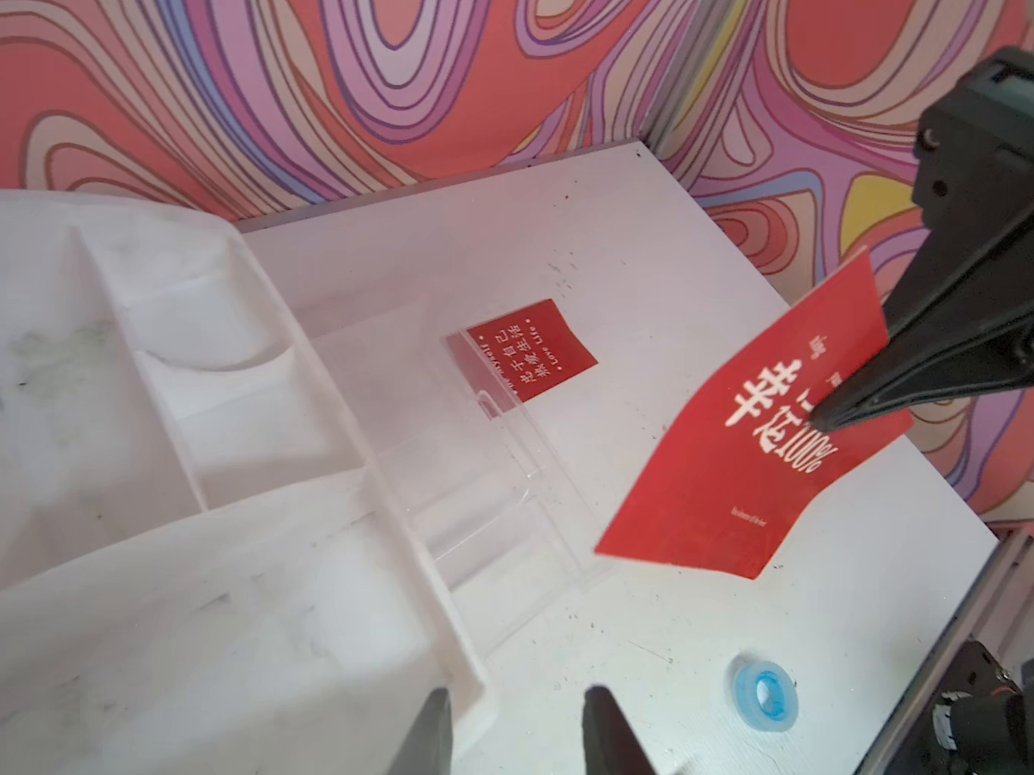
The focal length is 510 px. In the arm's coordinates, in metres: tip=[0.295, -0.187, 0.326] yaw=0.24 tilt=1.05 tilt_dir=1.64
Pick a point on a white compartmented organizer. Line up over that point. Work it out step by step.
White compartmented organizer: pixel (129, 635)
Spot straight below the gripper: (391, 754)
Error right in the image ≈ -0.105 m
Error up in the image ≈ 0.029 m
Image right, in the arm's axes = (cos(yaw), sin(yaw)) = (cos(0.24), sin(0.24)) = (0.971, 0.238)
Image up, in the arm's axes = (-sin(yaw), cos(yaw)) = (-0.238, 0.971)
Move = error right × image right + error up × image up = -0.105 × (0.971, 0.238) + 0.029 × (-0.238, 0.971) = (-0.109, 0.003) m
New position = tip + move = (0.295, -0.187) + (-0.109, 0.003) = (0.186, -0.184) m
Distance to move = √((-0.109)² + 0.003²) = 0.109 m
Lined up before moving (within 0.02 m)? 0.109 ≥ 0.02, so no
